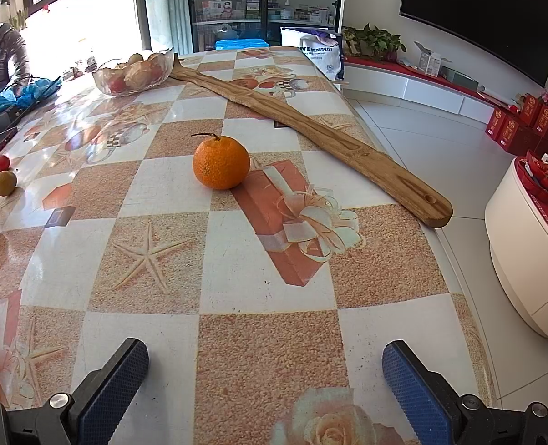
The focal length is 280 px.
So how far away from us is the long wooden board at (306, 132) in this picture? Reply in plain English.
8.7 inches from the camera.
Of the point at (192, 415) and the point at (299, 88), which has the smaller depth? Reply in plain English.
The point at (192, 415) is closest.
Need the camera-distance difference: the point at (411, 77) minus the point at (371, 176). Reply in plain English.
Looks like 56.4 inches.
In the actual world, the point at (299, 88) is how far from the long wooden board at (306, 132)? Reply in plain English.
Approximately 5.0 inches.
